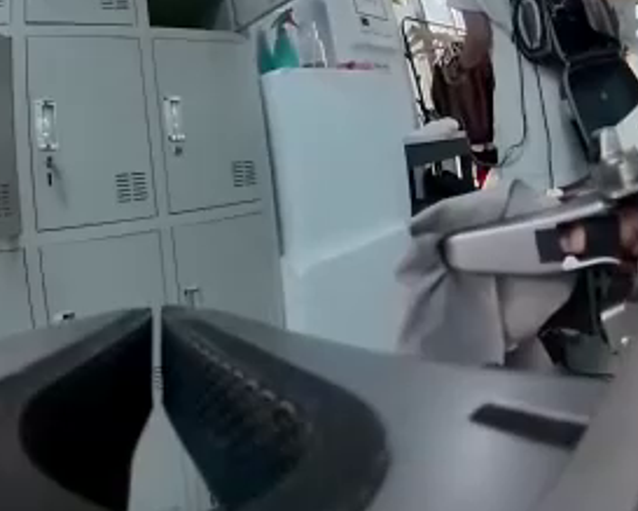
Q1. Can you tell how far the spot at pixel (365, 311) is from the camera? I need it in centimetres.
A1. 114.6 centimetres or so.

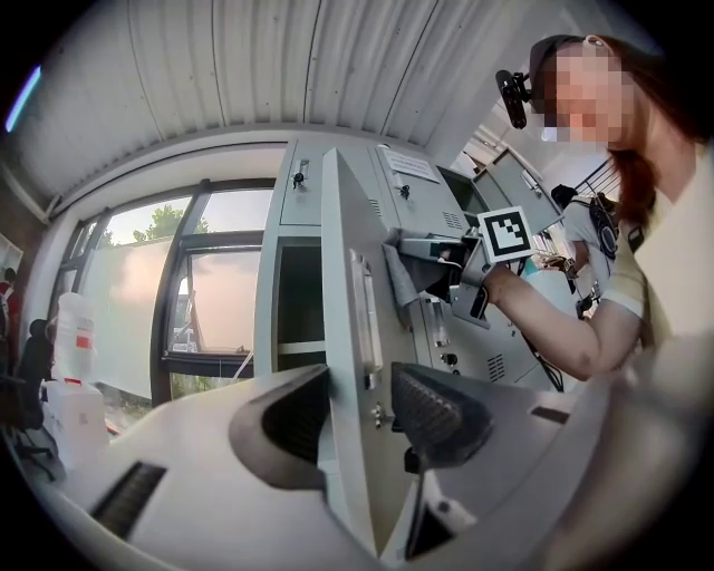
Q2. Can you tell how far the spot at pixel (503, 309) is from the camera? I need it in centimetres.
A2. 19.5 centimetres or so.

